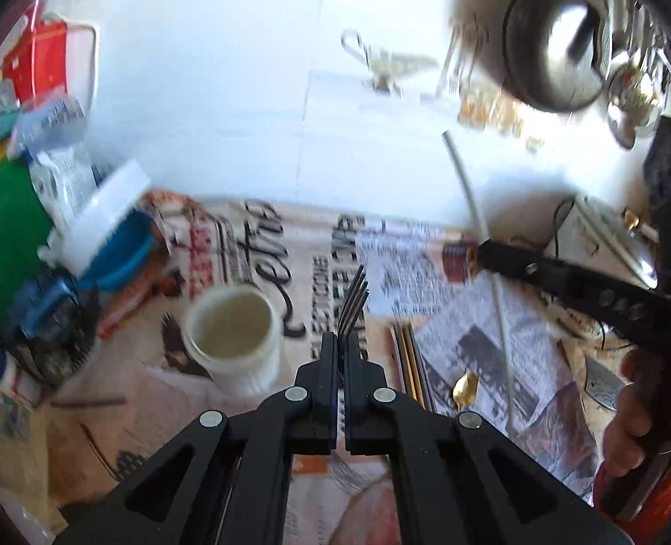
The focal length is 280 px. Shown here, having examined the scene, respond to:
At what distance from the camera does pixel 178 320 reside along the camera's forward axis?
12.23 inches

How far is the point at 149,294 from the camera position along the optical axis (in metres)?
0.326

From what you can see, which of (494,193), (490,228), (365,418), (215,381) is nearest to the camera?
(365,418)

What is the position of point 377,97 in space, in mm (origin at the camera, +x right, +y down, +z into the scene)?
(54, -231, 306)

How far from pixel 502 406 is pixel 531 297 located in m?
0.259

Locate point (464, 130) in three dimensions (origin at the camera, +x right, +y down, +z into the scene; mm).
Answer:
(191, -212, 336)

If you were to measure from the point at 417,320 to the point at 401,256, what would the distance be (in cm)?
12.9

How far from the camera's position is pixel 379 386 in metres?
0.085

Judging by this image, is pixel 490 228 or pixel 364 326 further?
pixel 490 228

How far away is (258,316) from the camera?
0.252 meters

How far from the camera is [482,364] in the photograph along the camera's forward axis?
32.9 centimetres

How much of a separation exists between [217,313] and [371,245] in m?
0.292

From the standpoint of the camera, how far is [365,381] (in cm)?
8.7

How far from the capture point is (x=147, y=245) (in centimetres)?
31.8

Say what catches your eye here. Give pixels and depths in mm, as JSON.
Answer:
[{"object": "gold spoon bowl", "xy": [466, 387], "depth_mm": 298}, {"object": "dark metal fork", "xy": [354, 302], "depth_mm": 135}, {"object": "white plastic cylinder", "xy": [232, 336], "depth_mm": 254}]

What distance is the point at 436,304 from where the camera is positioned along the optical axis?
0.396 m

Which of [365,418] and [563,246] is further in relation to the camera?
[563,246]

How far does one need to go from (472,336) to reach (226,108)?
476 millimetres
